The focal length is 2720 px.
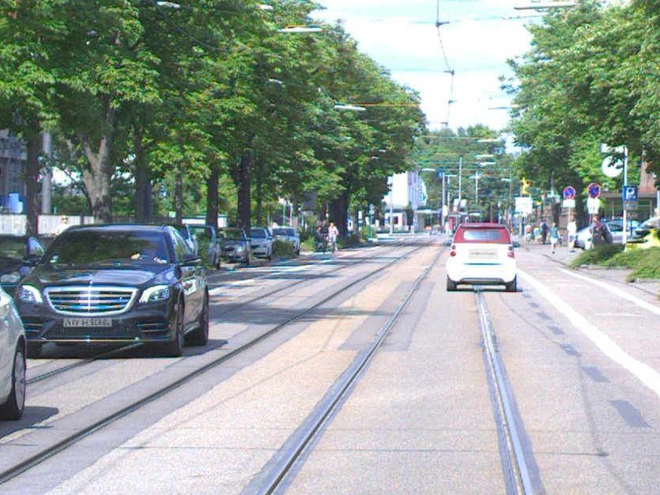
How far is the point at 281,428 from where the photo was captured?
19976mm

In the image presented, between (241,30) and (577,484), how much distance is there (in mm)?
64300

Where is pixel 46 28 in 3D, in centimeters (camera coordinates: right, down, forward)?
(-509, -391, 4916)

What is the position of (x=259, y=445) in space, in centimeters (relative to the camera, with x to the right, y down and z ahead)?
(-48, 133, 1849)

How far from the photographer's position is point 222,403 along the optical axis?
74.9 ft

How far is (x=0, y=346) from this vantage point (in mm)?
18882

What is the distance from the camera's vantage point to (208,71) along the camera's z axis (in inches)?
3081

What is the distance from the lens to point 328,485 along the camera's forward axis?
1573 centimetres

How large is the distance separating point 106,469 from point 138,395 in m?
7.45

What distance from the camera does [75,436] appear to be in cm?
1928

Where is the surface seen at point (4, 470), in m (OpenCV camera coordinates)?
(-1.97, 1.34, 16.58)

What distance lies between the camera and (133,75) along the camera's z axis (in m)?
65.3

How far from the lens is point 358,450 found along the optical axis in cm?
1810

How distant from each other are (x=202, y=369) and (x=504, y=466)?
11.3 metres

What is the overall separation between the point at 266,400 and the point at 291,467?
6.10 m

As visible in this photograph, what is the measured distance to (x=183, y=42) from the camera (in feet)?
230
